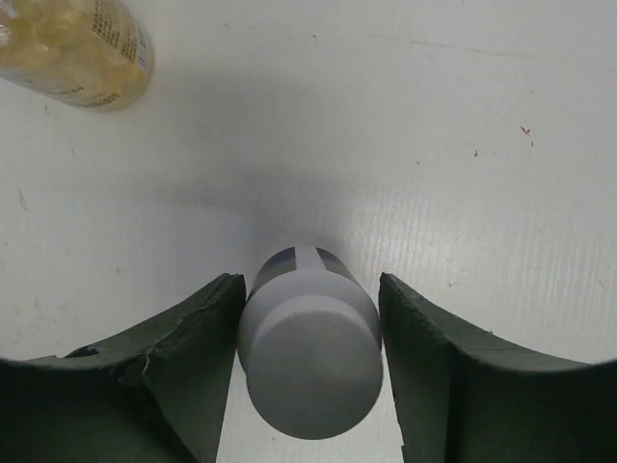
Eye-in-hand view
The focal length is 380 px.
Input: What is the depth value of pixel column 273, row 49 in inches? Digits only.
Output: 7.0
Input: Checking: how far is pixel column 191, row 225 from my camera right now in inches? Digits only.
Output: 7.2
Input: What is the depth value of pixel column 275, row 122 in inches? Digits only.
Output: 7.1
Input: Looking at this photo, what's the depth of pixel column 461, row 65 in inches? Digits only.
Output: 7.2
